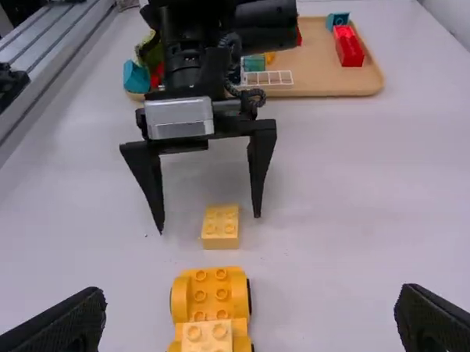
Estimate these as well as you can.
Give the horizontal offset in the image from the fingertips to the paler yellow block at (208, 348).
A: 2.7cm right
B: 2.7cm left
B

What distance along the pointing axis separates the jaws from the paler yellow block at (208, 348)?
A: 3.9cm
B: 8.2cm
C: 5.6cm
C

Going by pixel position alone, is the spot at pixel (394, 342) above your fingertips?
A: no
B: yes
A

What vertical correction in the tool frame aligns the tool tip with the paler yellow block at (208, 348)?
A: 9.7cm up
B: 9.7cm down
B

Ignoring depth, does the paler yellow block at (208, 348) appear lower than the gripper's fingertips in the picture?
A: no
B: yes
B

